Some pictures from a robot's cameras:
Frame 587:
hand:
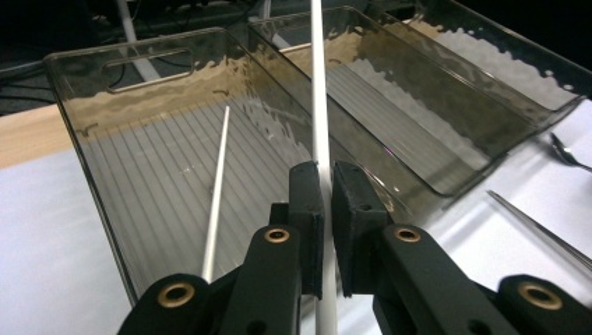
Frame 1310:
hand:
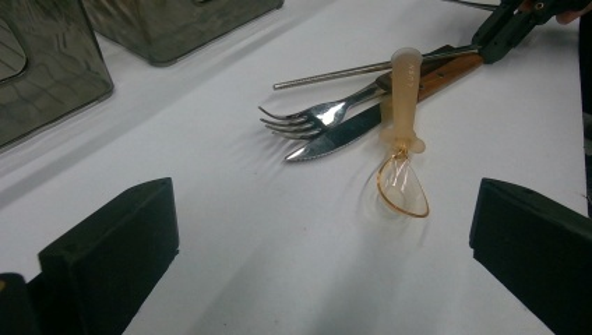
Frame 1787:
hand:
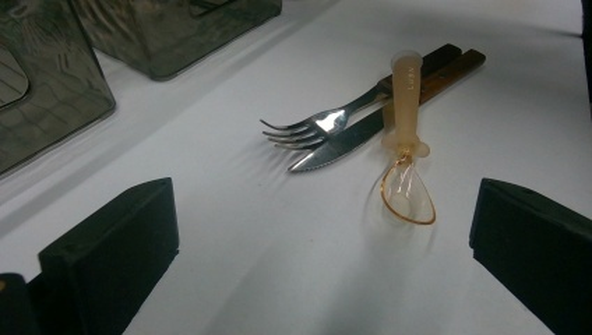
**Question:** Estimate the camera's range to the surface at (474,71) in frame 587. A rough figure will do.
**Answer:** 33 centimeters

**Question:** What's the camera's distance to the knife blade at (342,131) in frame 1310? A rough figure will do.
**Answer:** 18 centimeters

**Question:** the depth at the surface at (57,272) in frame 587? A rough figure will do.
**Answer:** 21 centimeters

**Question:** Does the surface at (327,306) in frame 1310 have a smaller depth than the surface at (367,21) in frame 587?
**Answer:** yep

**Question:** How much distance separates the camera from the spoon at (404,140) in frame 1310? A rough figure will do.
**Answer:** 17 centimeters

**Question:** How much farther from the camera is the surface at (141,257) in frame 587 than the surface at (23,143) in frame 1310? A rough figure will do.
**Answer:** 7 centimeters

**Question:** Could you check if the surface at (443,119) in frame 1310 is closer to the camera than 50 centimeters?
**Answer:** yep

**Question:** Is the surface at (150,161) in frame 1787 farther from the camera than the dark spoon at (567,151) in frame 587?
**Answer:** nope

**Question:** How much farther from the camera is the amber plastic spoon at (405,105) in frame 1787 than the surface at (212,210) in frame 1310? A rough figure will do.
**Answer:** 4 centimeters

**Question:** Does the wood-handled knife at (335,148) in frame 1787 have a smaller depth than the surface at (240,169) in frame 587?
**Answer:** yep

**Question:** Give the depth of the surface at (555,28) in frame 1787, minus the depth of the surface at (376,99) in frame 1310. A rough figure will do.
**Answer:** 10 centimeters

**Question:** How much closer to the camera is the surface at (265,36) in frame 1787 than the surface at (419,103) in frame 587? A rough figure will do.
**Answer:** 12 centimeters

